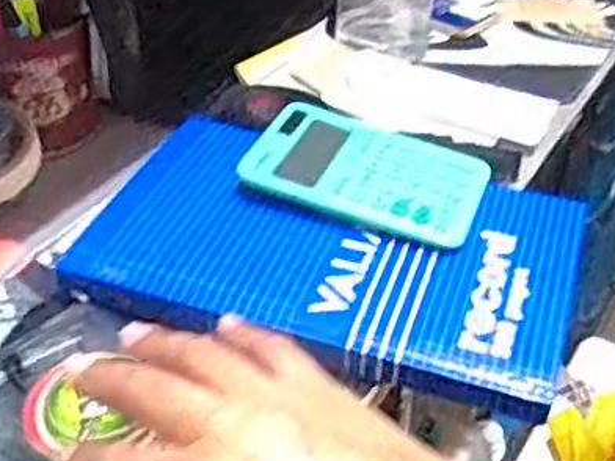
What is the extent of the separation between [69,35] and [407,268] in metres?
0.295

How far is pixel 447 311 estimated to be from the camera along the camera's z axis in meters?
0.536

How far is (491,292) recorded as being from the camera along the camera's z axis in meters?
0.549

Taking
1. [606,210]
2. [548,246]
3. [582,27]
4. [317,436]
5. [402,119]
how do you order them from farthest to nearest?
[606,210] → [582,27] → [402,119] → [548,246] → [317,436]

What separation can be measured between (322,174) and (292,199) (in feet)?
0.101

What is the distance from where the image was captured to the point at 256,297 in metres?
0.540

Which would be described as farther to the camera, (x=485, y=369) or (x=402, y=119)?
(x=402, y=119)

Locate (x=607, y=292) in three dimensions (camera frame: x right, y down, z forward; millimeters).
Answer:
(468, 97, 1467)

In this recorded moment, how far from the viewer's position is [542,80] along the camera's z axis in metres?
0.843

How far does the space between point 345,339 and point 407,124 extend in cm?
26.4

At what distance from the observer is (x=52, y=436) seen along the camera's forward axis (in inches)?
15.52

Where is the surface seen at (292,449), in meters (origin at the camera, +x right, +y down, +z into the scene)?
(-0.004, 0.068, 0.301)

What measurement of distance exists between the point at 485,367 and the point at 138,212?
231 mm

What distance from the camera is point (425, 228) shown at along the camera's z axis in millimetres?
581

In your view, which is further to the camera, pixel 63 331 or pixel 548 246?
pixel 548 246

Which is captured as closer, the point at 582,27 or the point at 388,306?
the point at 388,306

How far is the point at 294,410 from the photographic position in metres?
0.318

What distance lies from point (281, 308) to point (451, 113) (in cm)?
28.5

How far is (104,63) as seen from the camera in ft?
2.262

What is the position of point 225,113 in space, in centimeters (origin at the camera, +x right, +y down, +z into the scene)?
(-6.1, -8.7, 70.3)

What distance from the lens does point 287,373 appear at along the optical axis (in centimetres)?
34.0

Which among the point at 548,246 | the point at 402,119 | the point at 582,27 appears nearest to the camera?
the point at 548,246

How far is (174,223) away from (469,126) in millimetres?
272
